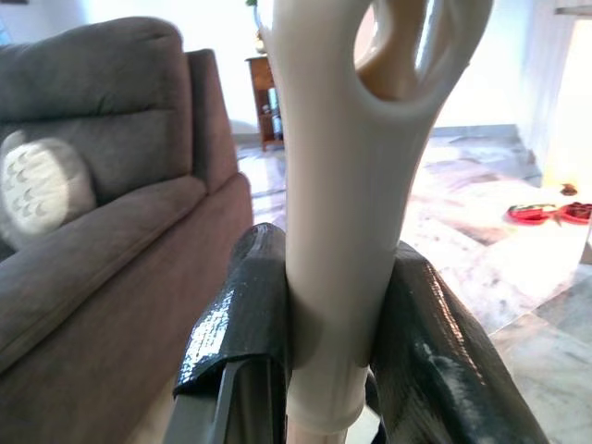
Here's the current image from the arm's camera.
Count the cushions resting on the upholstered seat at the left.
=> One
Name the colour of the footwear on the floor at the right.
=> Red
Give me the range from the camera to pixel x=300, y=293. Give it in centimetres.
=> 7.0 centimetres.
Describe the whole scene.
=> A dark gripper holds a pale plastic object with oval openings near its top, close to the camera in a bright room. An upholstered seat with a cushion is on the left, and a wooden piece of furniture stands in the background. Red footwear lies on the marble-like floor to the right.
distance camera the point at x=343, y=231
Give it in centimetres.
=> 6.1 centimetres.
